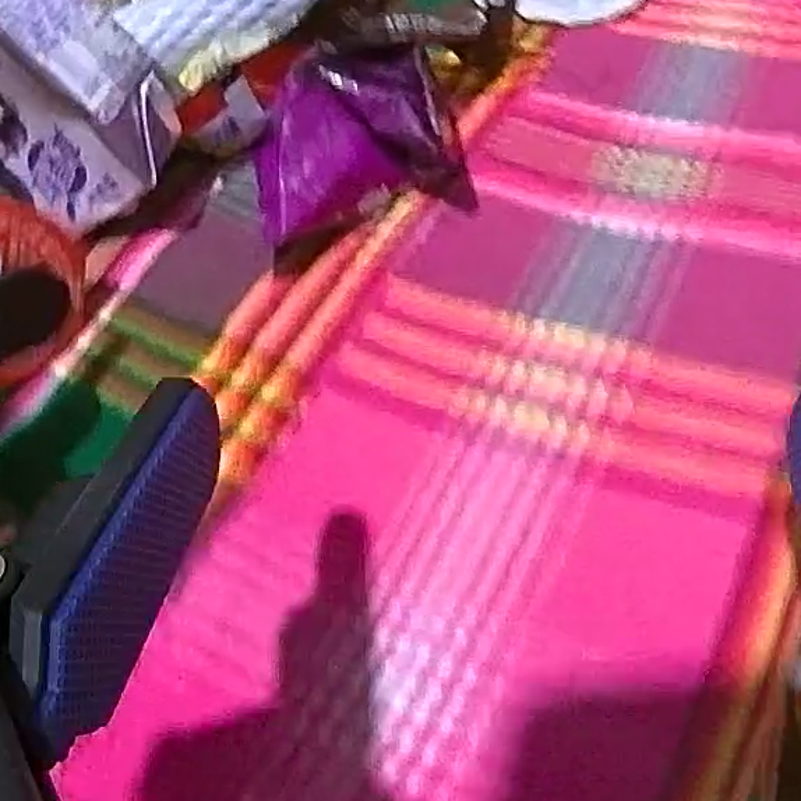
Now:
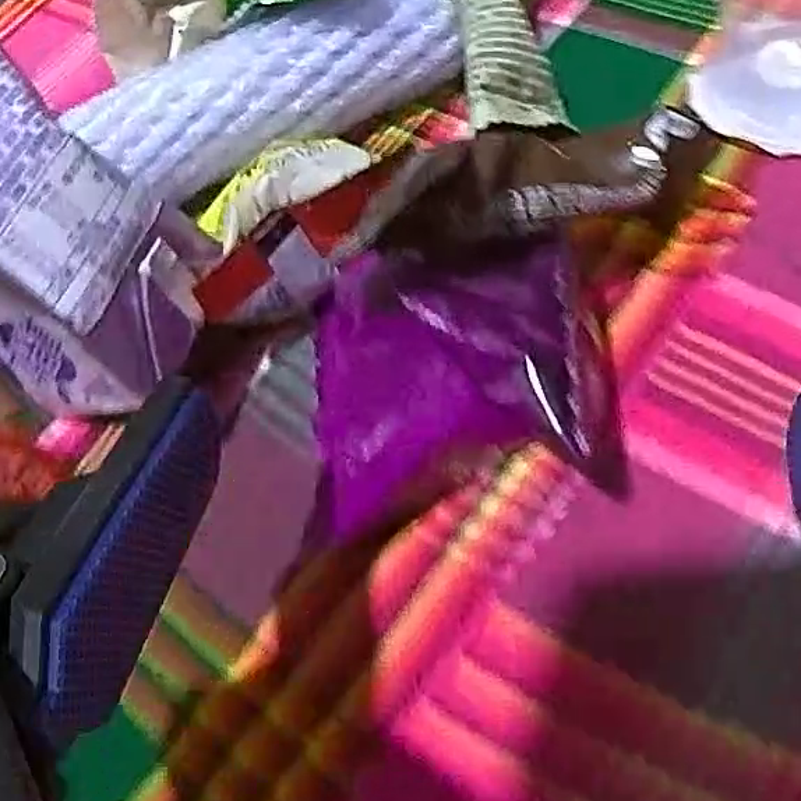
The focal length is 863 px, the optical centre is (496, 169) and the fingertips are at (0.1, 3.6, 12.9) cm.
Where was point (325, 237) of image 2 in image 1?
[261, 85]
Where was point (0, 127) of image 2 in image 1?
out of view
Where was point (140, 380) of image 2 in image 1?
[138, 166]
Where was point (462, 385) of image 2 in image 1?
[359, 128]
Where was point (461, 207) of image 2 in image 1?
[352, 15]
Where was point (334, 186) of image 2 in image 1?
[268, 47]
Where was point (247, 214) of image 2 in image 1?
[209, 68]
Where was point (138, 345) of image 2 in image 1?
[139, 141]
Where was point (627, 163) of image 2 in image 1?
[462, 16]
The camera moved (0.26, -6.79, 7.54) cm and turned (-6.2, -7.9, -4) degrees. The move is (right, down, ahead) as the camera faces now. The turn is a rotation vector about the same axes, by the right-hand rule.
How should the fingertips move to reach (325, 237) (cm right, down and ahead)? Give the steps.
Match in image 1: (261, 85)
Lens distortion: small
Without the rotation = (261, 85) rotated by (6.2, 7.9, 4) degrees = (392, -19)
Parallax in y = -19 - 237 = -256 px
Pixels from centre = -19 - 169 = -188 px
Depth = (focal length * move down - pixels from centre * move ahead) / parallax = (863 * (-6.79) - (-188) * 7.54) / (-256) = (-5859.77 - (-1417.52)) / (-256) = -4442.25 / (-256) = 17.4 cm
Right of the camera = (x - centre x) * depth / focal length = (325 - 496) * 17.4 / 863 = -3.4 cm
Down from the camera = (y - centre y) * depth / focal length = (237 - 169) * 17.4 / 863 = 1.4 cm
From the fingertips = (right, down, depth) - fingertips = (-3.4, 1.4, 17.4) - (0.1, 3.6, 12.9) = (-3.5, -2.2, 4.5) cm
Between the fingers? no
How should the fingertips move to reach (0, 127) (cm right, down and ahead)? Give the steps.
Match in image 1: out of view, so can't triangulate
Depth ~ 12.9 cm
Right of the camera ~ -8.4 cm
Down from the camera ~ -0.7 cm
From the fingertips = (right, down, depth) - fingertips = (-8.4, -0.7, 12.9) - (0.1, 3.6, 12.9) = (-8.5, -4.3, 0.0) cm
Between the fingers? no
